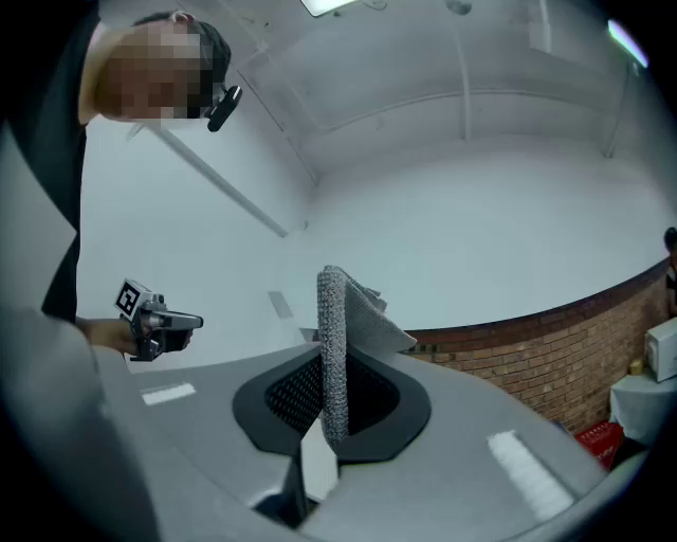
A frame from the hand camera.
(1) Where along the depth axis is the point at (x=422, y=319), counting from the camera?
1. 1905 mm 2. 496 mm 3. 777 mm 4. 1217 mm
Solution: 3
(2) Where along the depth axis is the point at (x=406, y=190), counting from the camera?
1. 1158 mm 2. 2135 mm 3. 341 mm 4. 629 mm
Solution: 1
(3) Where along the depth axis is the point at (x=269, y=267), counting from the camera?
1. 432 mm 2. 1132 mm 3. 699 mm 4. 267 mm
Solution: 2
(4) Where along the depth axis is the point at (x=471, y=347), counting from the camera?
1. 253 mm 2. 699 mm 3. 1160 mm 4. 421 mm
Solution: 2
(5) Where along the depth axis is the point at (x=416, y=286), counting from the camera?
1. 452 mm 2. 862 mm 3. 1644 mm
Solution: 2
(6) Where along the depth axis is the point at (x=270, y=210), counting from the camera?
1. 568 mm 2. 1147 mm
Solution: 2
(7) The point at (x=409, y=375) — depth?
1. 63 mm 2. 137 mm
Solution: 1
